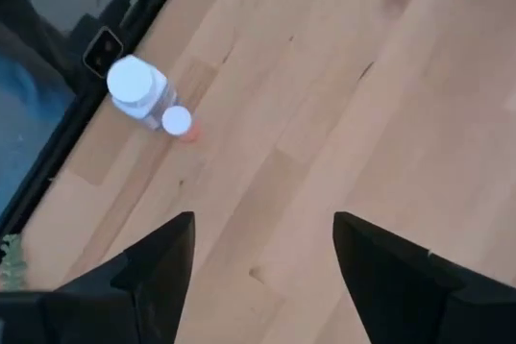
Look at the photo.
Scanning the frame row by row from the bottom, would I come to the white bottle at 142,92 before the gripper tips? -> no
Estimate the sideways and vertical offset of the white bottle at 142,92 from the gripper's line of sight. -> 86 millimetres to the left; 27 millimetres up
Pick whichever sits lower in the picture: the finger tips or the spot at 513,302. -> the spot at 513,302
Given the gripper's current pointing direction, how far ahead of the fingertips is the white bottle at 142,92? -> 172 millimetres
